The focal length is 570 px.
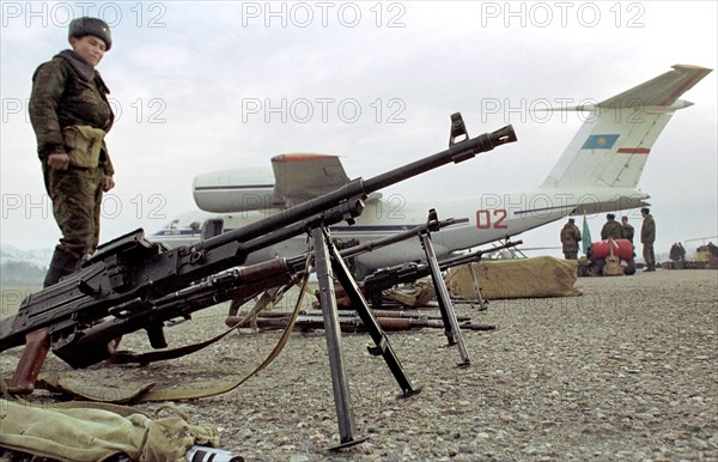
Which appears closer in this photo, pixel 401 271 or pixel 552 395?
pixel 552 395

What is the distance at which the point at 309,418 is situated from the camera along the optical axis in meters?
2.47

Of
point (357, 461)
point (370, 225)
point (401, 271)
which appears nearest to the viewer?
point (357, 461)

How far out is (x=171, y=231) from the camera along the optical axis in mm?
14953

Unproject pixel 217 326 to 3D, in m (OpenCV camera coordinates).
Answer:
(-1.67, 1.12, 6.73)

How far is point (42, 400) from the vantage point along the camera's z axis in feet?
10.2

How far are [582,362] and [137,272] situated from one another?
8.47ft

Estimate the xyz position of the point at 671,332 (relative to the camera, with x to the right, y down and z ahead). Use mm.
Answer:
(2468, 798, 4520)

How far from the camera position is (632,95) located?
1457cm

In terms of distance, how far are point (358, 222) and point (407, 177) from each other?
11994 mm

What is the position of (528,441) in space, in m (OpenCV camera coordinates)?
(0.60, 0.75, 2.04)

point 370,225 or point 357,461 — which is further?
point 370,225

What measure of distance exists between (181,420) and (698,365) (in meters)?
2.83

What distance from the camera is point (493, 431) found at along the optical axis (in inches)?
85.3

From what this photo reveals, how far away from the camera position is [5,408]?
2080 millimetres

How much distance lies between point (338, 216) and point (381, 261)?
39.6ft

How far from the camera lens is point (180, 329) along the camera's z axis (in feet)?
21.5

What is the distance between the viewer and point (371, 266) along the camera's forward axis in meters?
14.7

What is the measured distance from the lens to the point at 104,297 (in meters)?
2.89

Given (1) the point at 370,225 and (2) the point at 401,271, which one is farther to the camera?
(1) the point at 370,225

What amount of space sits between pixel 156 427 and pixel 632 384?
2.23 m

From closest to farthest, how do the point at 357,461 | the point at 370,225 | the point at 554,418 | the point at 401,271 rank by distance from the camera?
the point at 357,461 < the point at 554,418 < the point at 401,271 < the point at 370,225

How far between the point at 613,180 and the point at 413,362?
12.6 metres
